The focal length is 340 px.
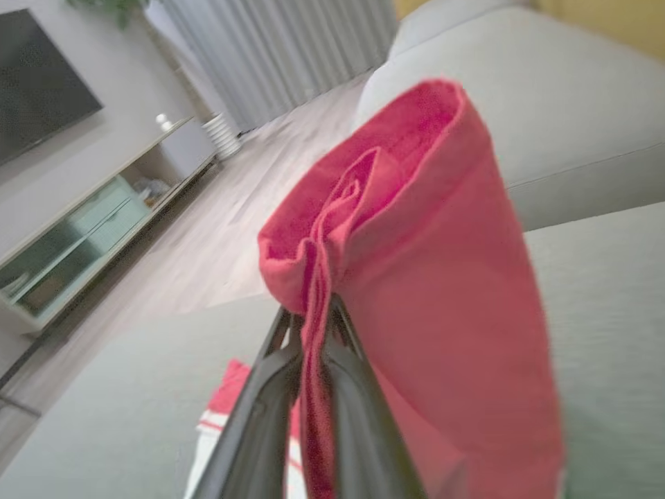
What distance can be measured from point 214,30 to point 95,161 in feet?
6.105

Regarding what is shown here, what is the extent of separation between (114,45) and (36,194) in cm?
147.2

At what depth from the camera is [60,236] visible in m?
1.813

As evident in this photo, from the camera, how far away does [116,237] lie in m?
1.999

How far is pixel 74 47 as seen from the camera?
2.335 meters

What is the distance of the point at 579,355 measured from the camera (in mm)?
209

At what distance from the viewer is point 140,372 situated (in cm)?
42.4

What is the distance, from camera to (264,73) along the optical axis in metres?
3.453

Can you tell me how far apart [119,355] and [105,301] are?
1.656m

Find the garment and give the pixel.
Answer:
(418, 277)

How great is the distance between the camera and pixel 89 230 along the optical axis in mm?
1868

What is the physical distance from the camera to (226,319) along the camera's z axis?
433 millimetres

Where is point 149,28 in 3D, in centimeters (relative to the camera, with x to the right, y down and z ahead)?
(-148.2, -180.1, 276.0)

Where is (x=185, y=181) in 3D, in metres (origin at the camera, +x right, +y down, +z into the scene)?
(-1.135, -0.523, 2.610)

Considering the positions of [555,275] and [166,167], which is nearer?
[555,275]

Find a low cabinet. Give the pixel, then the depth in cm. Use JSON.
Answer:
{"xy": [73, 256], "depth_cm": 184.3}

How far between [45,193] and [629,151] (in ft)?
8.483

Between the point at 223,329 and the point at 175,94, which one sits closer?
the point at 223,329

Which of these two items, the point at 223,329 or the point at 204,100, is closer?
the point at 223,329
